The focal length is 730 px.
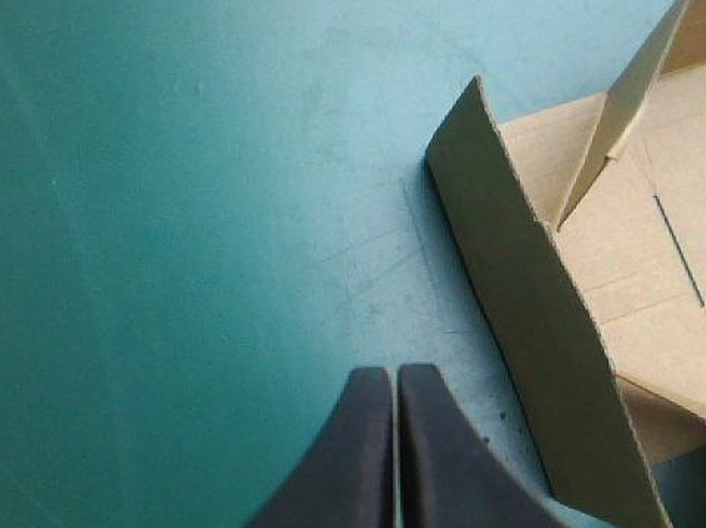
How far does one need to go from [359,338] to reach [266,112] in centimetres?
12.2

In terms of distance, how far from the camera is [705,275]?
0.365m

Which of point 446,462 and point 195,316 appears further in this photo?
point 195,316

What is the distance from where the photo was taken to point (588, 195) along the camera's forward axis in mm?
368

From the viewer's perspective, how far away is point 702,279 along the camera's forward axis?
1.195ft

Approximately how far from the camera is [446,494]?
8.0 centimetres

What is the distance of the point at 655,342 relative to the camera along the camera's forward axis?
35.8cm

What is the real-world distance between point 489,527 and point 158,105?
33.0 cm

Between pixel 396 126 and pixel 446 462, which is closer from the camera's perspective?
pixel 446 462

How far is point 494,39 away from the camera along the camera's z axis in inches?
14.92

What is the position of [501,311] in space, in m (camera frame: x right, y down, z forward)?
(0.068, 0.022, 0.333)

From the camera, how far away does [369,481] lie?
0.084 metres

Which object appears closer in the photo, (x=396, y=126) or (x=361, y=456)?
(x=361, y=456)

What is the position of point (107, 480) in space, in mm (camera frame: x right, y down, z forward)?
(-109, 96, 338)

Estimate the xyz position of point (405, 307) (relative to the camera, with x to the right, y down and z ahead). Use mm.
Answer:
(26, 21, 356)

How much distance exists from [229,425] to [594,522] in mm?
175

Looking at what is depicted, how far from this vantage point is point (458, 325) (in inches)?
13.98

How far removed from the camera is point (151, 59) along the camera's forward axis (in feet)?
1.210

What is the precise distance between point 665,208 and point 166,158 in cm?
25.3

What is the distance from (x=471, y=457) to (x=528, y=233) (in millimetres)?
197

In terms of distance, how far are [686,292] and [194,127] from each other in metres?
0.259
